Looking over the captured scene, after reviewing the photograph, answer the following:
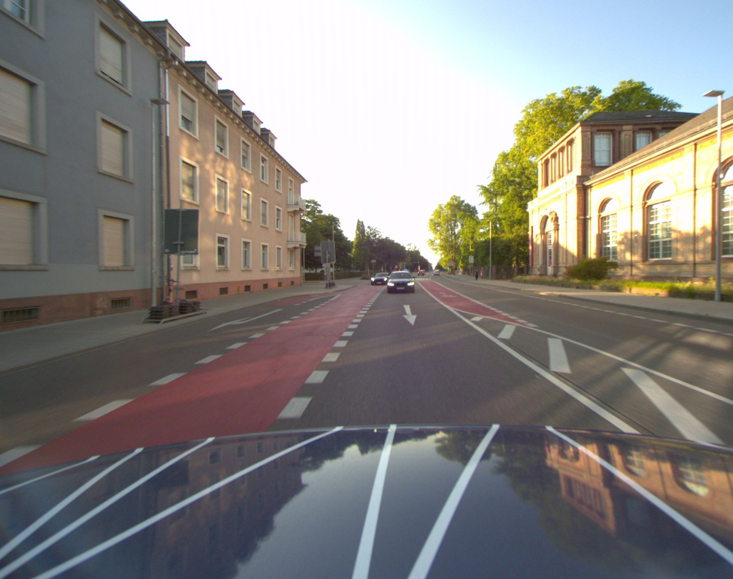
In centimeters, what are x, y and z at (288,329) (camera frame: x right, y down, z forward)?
(-227, 116, 936)

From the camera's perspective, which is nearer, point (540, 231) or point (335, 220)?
point (540, 231)

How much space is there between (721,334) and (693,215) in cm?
1631

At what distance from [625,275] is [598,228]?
5487 mm

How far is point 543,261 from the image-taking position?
35.7 m

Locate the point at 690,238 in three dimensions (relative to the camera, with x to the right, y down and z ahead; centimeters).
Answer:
(2096, -325, 1759)

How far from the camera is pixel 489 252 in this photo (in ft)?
143

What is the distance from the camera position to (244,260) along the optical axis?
2156cm

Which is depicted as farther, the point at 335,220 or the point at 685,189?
the point at 335,220

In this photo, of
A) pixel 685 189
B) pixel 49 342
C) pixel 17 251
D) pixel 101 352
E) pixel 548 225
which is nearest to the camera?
pixel 101 352

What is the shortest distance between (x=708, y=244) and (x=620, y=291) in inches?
257

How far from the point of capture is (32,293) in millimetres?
9594

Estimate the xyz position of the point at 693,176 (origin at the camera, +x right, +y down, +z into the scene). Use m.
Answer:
(20.88, -7.18, 17.13)

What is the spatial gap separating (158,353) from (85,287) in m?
6.20

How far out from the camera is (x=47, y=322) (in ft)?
32.8

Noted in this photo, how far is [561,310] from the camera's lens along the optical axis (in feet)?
38.3

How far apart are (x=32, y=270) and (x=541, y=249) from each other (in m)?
40.9

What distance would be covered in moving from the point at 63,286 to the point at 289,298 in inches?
395

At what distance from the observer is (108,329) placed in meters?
10.2

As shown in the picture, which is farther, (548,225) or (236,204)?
(548,225)

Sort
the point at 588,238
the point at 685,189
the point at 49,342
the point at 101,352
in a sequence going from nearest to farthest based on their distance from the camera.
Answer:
the point at 101,352 < the point at 49,342 < the point at 685,189 < the point at 588,238

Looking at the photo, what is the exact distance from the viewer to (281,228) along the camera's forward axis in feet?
89.9

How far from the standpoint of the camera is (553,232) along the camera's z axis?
1335 inches
